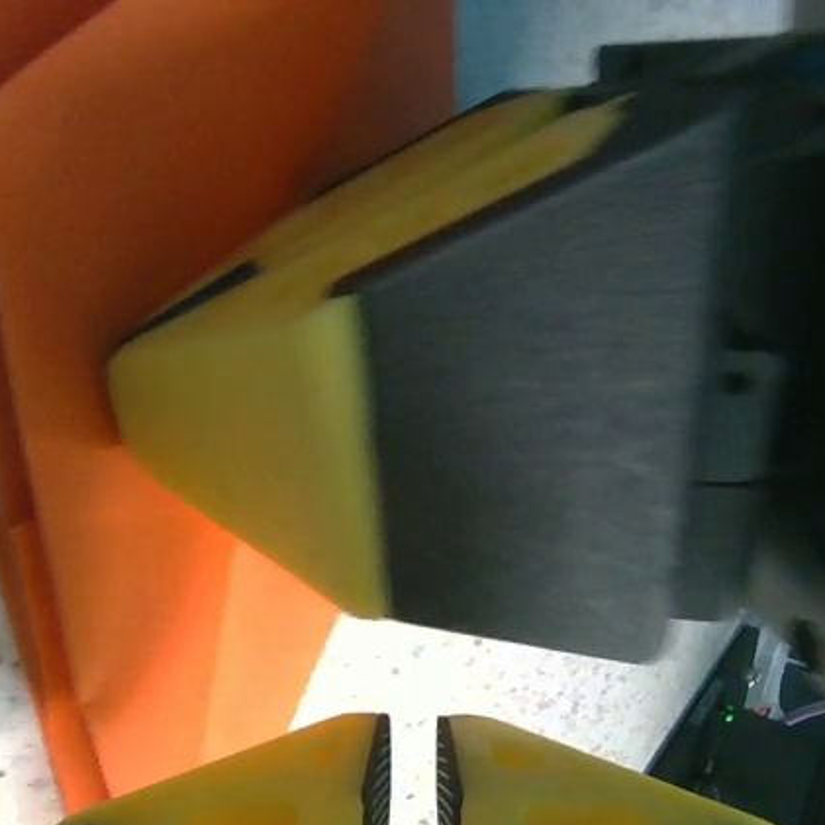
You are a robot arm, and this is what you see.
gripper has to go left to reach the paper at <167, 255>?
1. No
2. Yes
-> 2.
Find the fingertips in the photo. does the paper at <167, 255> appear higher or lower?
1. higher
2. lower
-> 1.
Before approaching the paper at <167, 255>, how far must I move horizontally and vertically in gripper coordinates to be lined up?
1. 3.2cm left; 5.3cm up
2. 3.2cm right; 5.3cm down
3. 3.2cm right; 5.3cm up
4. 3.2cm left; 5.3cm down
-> 1.
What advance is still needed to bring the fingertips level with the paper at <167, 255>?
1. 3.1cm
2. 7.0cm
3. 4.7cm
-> 1.
